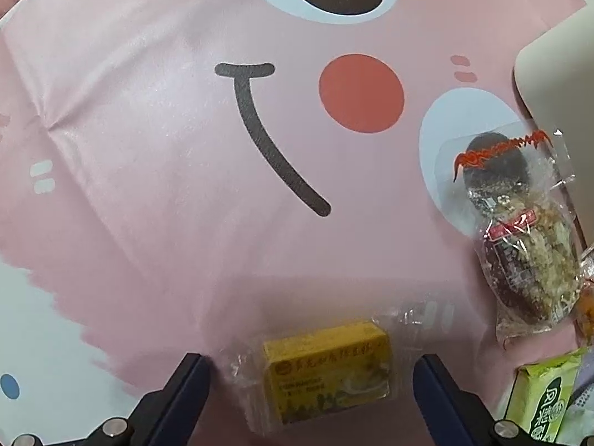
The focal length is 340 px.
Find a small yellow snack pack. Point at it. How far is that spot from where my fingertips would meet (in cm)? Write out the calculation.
Where the fingertips would meet: at (307, 360), depth ≈ 13.1 cm
Small yellow snack pack: at (328, 378), depth ≈ 10.3 cm
Forward = object depth − fingertip depth = 10.3 − 13.1 = -2.8 cm
Right of the fingertips ≈ 0.6 cm
Down from the fingertips ≈ -0.1 cm
Straight-line distance = √(forward² + right² + down²) = √((-2.8)² + 0.6² + (-0.1)²) = 2.9 cm
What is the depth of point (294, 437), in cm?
12.1
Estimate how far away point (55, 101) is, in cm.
9.2
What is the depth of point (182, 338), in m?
0.110
